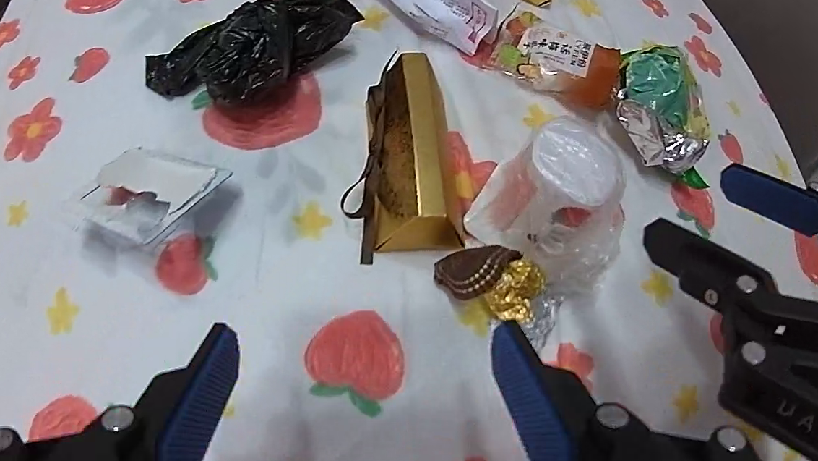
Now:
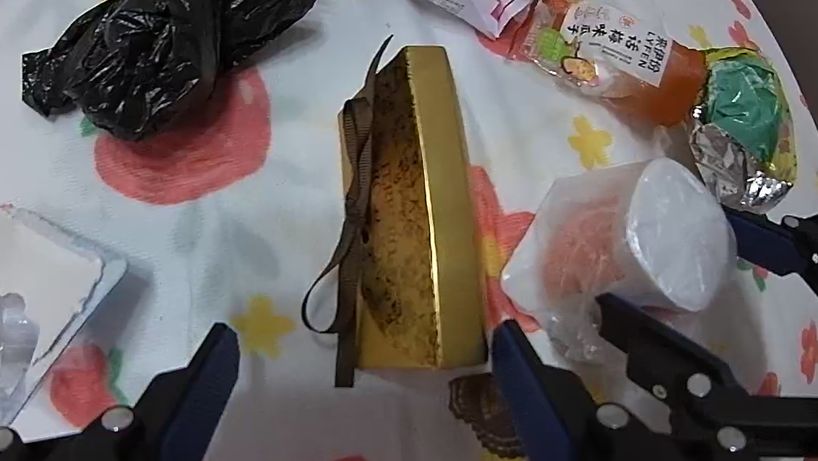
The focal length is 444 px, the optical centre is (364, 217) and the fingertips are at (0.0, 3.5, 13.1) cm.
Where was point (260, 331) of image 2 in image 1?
[310, 224]
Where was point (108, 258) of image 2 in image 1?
[219, 169]
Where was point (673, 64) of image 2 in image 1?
[596, 60]
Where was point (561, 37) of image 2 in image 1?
[518, 51]
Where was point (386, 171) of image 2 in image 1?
[392, 124]
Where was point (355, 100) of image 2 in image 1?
[374, 86]
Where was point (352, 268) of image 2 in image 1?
[372, 181]
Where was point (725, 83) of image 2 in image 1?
[639, 69]
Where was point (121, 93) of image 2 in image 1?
[234, 75]
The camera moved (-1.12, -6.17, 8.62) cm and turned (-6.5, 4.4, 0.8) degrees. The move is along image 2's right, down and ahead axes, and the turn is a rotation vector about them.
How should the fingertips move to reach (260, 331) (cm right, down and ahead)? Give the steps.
Same point in image 1: (310, 224)
Lens distortion: small
With the camera's turn undone = (310, 224) rotated by (6.5, -4.4, -0.8) degrees = (274, 174)
Disparity in y = 174 - 331 = -157 px
Pixels from centre = 174 - 217 = -43 px
Depth = (focal length · move down - pixels from centre · move ahead) / disparity = (444 · (-6.17) - (-43) · 8.62) / (-157) = (-2739.48 - (-370.66)) / (-157) = -2368.82 / (-157) = 15.1 cm
Right of the camera ≈ -3.7 cm
Down from the camera ≈ 4.1 cm
From the fingertips = (right, down, depth) - fingertips = (-3.7, 4.1, 15.1) - (0.0, 3.5, 13.1) = (-3.7, 0.6, 2.0) cm
Between the fingers? no
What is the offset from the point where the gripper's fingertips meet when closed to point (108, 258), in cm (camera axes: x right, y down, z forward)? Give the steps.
Same point in image 1: (219, 169)
Lens distortion: large, but it mostly cancels out here
With the camera's turn undone = (219, 169) rotated by (6.5, -4.4, -0.8) degrees = (176, 117)
Disparity in y = 117 - 258 = -141 px
Pixels from centre = 117 - 217 = -100 px
Depth = (focal length · move down - pixels from centre · move ahead) / disparity = (444 · (-6.17) - (-100) · 8.62) / (-141) = (-2739.48 - (-862)) / (-141) = -1877.48 / (-141) = 13.3 cm
Right of the camera ≈ -8.7 cm
Down from the camera ≈ 1.4 cm
From the fingertips = (right, down, depth) - fingertips = (-8.7, 1.4, 13.3) - (0.0, 3.5, 13.1) = (-8.7, -2.1, 0.2) cm
Between the fingers? no
